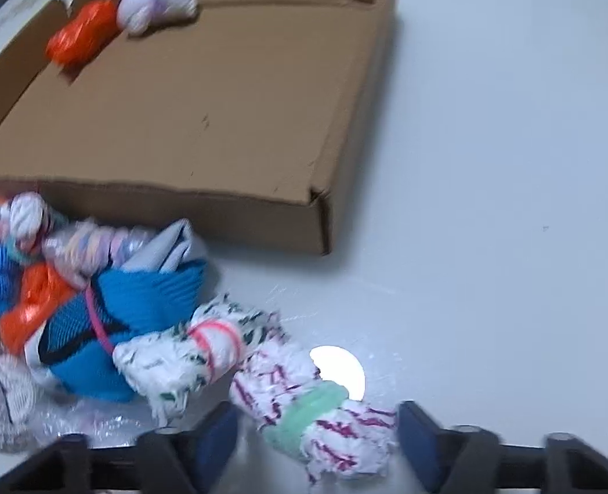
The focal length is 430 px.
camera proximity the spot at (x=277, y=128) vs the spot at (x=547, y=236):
the spot at (x=547, y=236)
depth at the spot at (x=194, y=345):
14.4 cm
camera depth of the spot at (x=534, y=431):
14.2 cm
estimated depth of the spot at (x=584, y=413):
14.1 cm
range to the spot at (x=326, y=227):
16.8 cm
